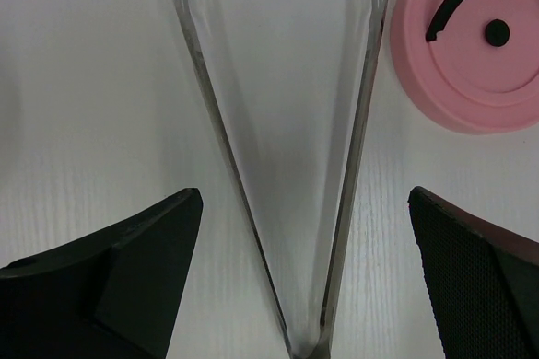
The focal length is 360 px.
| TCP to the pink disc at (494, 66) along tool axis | 9.9 centimetres |
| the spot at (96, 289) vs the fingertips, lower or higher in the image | lower |
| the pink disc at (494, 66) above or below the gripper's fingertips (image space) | above |
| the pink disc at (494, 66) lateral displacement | 11.7 centimetres right |
